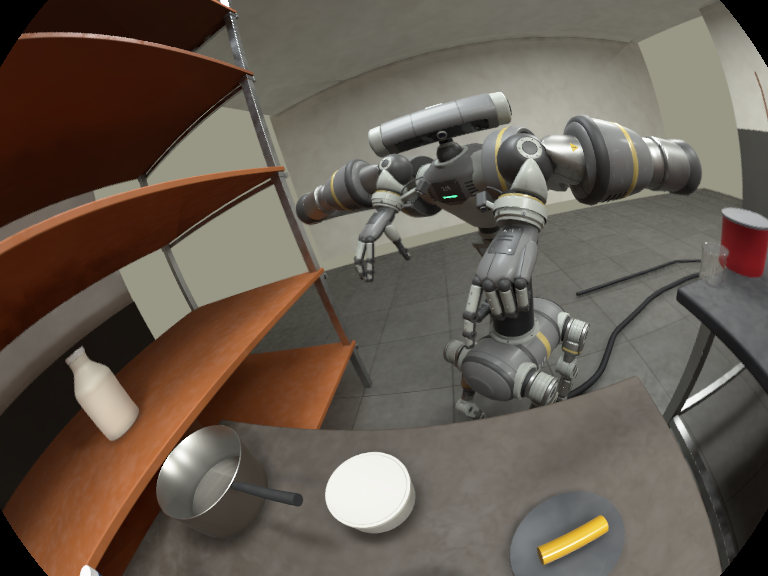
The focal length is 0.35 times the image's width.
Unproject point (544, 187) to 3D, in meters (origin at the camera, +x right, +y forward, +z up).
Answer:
(0.176, 0.242, 0.110)

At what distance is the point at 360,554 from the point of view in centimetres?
28.3

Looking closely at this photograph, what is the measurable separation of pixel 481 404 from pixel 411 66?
5.479 metres

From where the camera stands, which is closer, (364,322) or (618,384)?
(618,384)

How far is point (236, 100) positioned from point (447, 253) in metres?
4.301

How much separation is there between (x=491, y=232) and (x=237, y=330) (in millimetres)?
1010

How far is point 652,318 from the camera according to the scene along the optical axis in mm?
1173

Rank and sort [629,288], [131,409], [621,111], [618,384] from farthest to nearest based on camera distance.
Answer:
1. [621,111]
2. [629,288]
3. [131,409]
4. [618,384]

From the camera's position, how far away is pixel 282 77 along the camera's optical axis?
3.147 meters

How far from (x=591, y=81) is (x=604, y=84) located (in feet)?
1.191

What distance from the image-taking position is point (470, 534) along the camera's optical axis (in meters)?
0.273

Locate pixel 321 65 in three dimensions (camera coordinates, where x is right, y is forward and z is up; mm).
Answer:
(-1025, 3225, 3650)

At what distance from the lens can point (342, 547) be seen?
300mm

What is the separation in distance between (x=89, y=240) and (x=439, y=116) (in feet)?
3.508

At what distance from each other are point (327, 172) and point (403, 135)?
16.667ft

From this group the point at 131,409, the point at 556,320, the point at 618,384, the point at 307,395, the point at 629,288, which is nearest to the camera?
the point at 618,384

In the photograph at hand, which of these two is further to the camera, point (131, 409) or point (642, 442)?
point (131, 409)

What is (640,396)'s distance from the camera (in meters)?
0.330

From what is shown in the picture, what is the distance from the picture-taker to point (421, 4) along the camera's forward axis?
2036 millimetres

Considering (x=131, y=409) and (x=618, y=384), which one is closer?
(x=618, y=384)

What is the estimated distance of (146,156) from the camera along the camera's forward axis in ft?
3.768

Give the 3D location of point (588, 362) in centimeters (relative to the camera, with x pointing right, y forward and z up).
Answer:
(120.1, 120.3, -43.7)

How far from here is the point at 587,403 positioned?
1.294ft
